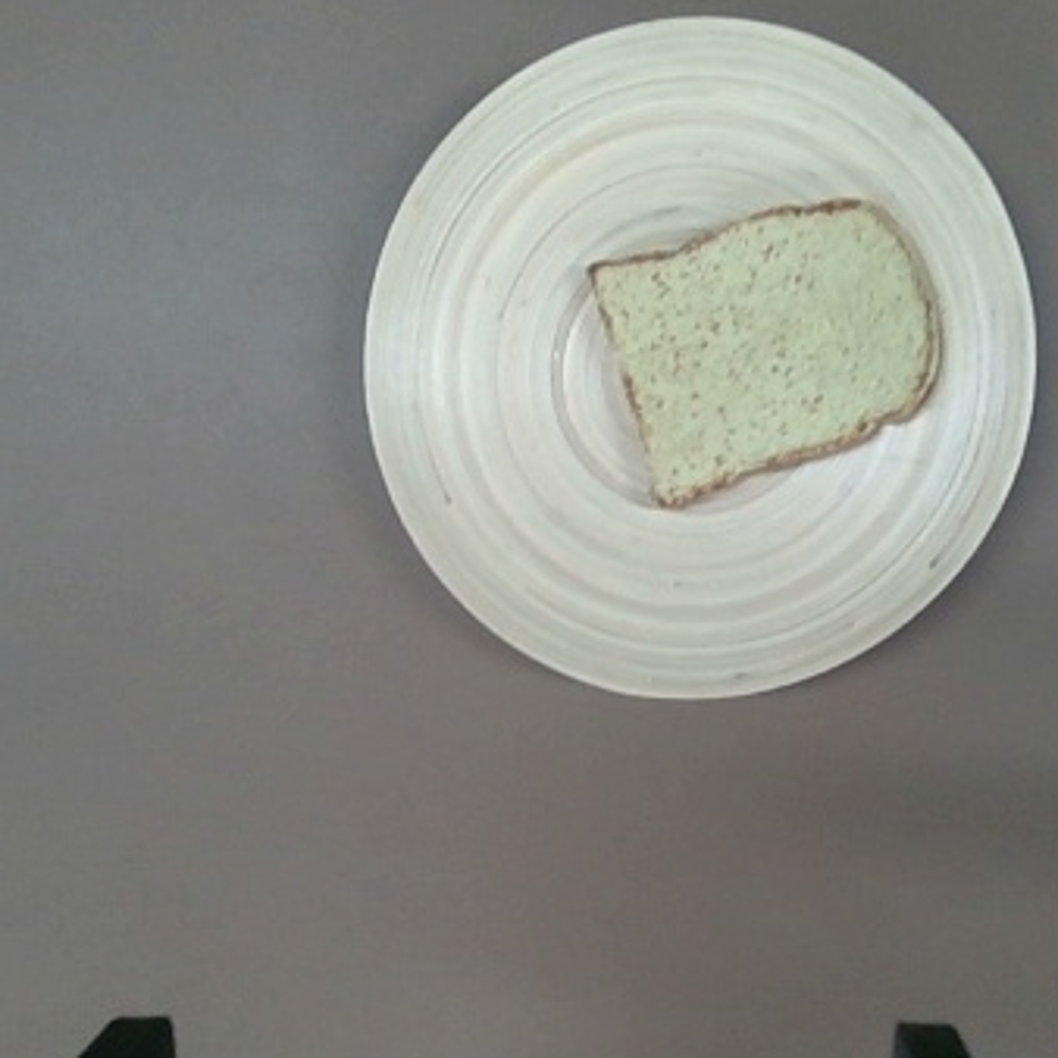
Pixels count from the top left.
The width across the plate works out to 30 centimetres.
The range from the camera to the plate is 55 centimetres.
